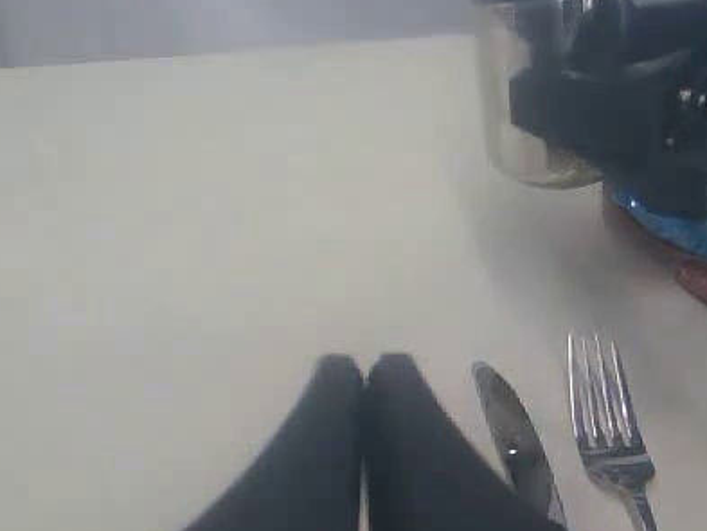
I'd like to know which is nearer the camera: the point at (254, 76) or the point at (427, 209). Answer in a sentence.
I'd say the point at (427, 209).
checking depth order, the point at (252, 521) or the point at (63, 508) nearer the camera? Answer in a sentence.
That would be the point at (252, 521).
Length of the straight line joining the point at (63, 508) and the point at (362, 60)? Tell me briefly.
Just about 423 mm.
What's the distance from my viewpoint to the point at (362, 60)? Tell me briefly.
Roughly 668 mm from the viewpoint.
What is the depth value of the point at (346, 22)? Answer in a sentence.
I'd estimate 801 mm.
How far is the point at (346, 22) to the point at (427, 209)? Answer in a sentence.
The distance is about 365 mm.
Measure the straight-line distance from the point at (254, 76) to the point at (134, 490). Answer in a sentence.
It comes to 379 mm.
